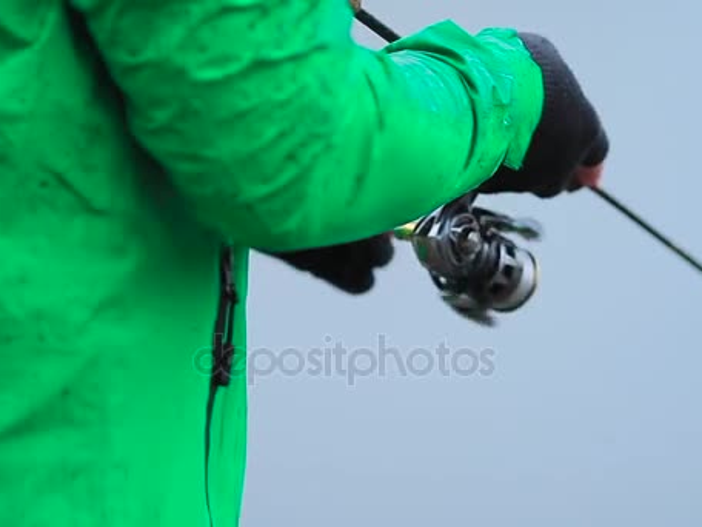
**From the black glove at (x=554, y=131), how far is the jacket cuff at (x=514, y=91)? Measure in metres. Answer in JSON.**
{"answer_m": 0.097}

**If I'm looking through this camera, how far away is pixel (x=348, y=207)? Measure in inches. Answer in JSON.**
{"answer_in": 47.1}

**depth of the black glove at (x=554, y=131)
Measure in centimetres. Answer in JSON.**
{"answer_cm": 142.8}

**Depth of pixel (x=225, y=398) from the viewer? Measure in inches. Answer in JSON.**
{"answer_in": 52.0}

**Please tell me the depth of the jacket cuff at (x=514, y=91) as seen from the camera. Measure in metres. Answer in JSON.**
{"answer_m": 1.340}

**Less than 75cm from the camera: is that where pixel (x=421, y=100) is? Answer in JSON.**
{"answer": false}

